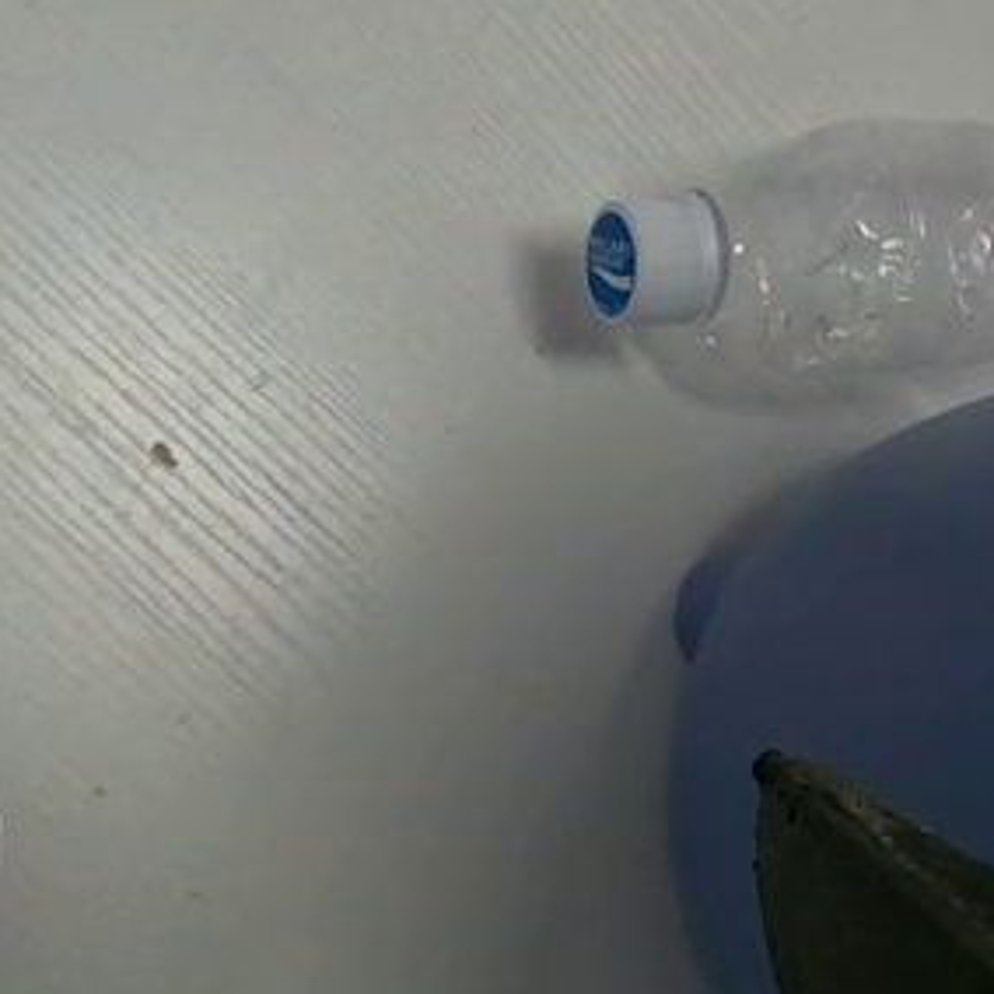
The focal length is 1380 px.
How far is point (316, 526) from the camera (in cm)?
33.3
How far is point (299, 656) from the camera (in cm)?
33.2
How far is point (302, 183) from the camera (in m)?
0.332
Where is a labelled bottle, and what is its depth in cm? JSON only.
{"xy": [876, 253], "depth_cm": 33.0}
